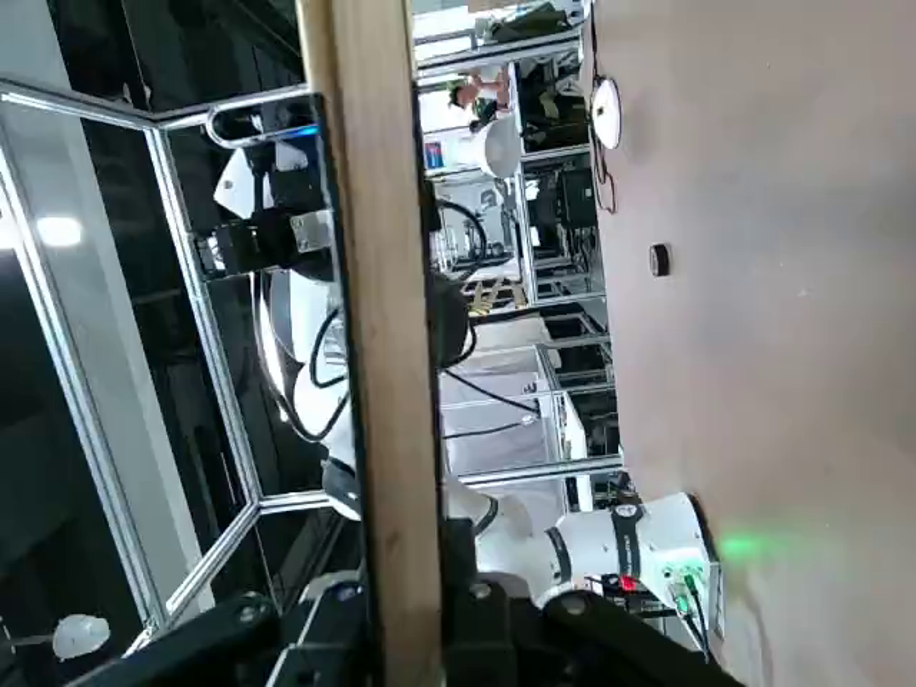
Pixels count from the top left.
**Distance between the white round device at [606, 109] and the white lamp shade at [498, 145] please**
about 24.4cm

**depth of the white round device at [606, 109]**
about 113.4cm

